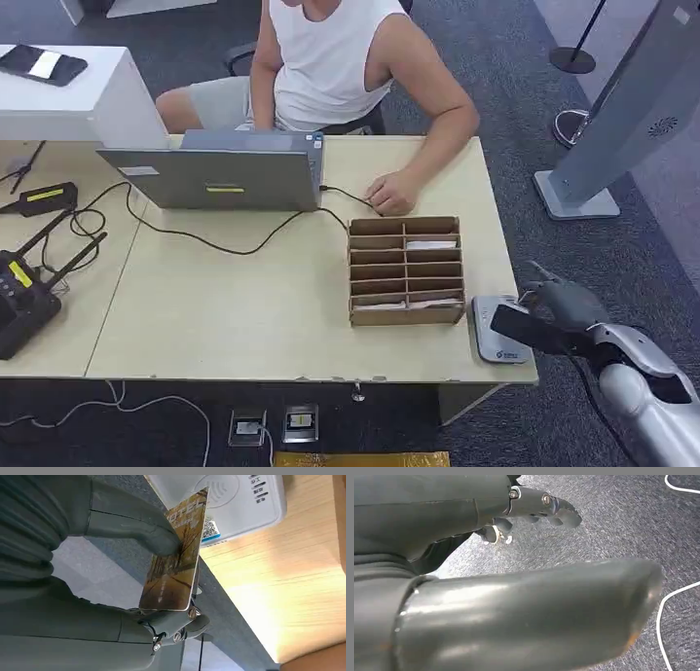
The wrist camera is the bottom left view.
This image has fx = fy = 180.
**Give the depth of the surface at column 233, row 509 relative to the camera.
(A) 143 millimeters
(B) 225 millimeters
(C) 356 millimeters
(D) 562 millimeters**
A

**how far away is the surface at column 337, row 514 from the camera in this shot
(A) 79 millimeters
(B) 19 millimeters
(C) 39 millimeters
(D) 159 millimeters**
D

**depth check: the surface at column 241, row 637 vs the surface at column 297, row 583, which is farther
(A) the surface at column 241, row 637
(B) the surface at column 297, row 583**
A

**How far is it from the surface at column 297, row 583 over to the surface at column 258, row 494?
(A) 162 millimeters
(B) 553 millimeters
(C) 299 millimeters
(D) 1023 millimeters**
A

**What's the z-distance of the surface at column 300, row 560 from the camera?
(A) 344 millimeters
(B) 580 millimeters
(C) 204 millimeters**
C

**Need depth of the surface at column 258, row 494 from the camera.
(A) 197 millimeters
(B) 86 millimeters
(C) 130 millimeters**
C

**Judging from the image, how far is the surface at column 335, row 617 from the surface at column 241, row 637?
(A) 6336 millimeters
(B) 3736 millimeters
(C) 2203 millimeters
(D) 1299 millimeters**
C

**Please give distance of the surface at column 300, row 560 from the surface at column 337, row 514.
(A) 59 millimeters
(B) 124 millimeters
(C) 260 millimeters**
A

